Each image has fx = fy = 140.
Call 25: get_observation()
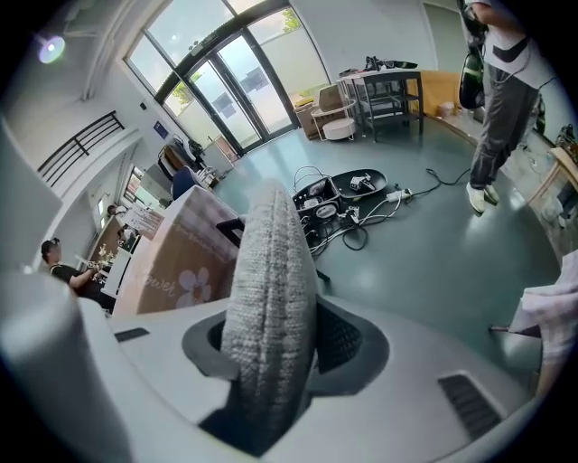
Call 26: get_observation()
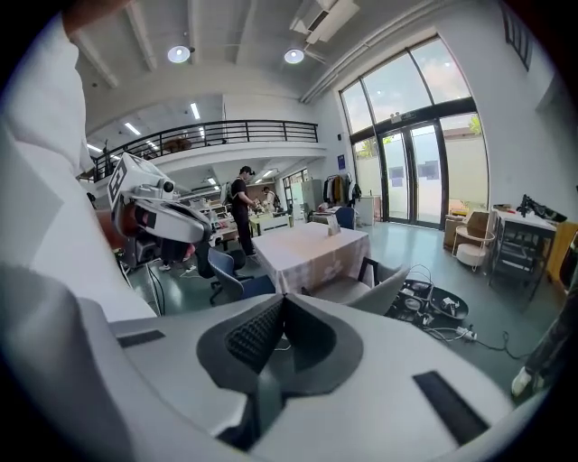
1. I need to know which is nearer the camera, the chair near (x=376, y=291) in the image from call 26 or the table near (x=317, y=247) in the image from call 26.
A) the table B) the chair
B) the chair
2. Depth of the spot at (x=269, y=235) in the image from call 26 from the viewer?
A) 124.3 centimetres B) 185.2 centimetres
A) 124.3 centimetres
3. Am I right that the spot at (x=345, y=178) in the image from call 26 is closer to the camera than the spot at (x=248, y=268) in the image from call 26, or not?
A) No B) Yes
A) No
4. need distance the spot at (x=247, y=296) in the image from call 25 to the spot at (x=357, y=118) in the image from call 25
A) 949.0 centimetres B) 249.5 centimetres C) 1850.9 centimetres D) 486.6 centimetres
B) 249.5 centimetres
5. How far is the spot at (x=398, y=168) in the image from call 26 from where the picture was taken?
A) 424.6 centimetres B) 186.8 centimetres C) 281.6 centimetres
C) 281.6 centimetres
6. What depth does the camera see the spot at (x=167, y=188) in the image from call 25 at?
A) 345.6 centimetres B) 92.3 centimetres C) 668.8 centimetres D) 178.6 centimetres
A) 345.6 centimetres
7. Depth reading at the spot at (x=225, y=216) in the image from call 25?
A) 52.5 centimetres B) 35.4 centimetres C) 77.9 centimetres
A) 52.5 centimetres
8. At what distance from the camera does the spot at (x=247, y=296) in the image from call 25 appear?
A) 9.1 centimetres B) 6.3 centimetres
B) 6.3 centimetres
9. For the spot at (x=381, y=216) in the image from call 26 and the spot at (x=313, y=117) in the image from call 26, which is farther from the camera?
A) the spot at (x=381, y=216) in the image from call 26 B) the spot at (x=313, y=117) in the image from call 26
B) the spot at (x=313, y=117) in the image from call 26
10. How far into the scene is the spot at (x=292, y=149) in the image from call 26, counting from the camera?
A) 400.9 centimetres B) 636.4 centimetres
A) 400.9 centimetres
